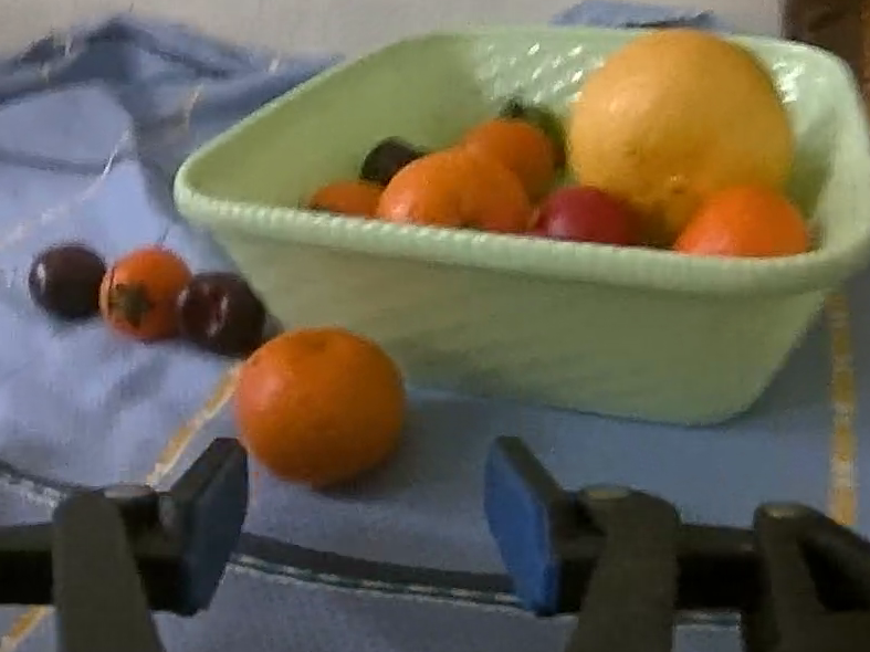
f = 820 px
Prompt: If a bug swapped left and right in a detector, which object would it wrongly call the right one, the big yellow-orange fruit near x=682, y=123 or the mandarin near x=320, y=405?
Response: The mandarin.

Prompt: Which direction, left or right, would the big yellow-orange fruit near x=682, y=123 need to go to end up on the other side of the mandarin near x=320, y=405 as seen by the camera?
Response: Left.

